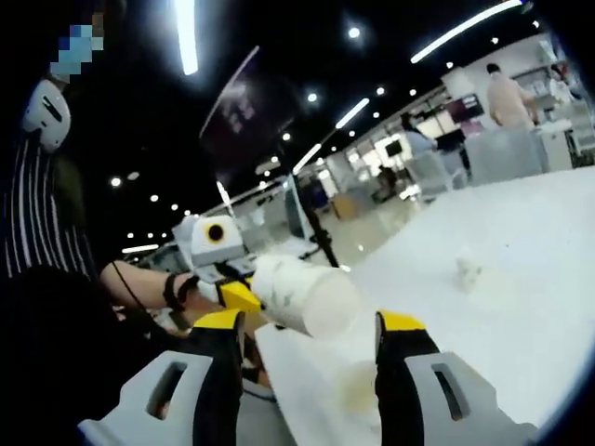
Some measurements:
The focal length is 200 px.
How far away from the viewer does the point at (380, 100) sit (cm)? 418.0 cm
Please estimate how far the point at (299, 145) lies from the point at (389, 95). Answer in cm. 289.6 cm
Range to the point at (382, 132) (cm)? 502.3 cm
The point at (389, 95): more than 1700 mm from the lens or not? yes
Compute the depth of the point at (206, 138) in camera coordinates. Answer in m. 0.793 m
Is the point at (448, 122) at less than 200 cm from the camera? no
